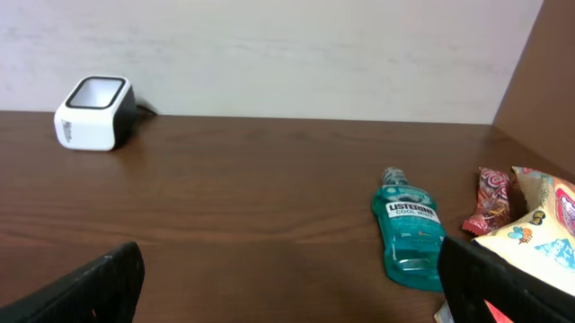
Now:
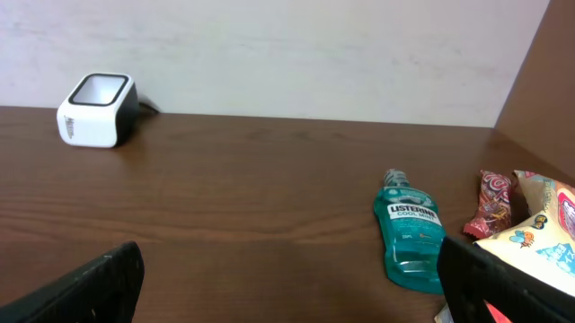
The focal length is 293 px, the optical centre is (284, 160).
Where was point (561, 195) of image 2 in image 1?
[559, 190]
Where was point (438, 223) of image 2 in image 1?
[437, 221]
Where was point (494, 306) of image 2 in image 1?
on the gripper
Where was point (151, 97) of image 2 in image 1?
[148, 99]
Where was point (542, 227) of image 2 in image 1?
[540, 223]
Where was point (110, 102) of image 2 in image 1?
[107, 105]
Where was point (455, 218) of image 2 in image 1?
[453, 215]
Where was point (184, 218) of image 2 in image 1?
[183, 220]
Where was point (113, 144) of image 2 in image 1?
[111, 147]
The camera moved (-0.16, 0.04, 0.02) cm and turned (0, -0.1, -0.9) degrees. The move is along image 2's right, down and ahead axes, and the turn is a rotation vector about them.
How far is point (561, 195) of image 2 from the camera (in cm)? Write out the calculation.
Same point in image 1: (559, 190)
Lens distortion: small
Corrected for the turn = (559, 190) rotated by (0, 0.1, 0.9) degrees = (559, 194)
Parallax in x = 559 - 561 = -2 px, too small to triangulate
Estimated depth ≈ 33.3 cm
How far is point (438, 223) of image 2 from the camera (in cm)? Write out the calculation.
Same point in image 1: (437, 221)
Lens distortion: small
Corrected for the turn = (437, 221) rotated by (0, 0.1, 0.9) degrees = (437, 223)
Parallax in x = 437 - 438 = -1 px, too small to triangulate
Estimated depth ≈ 32.2 cm
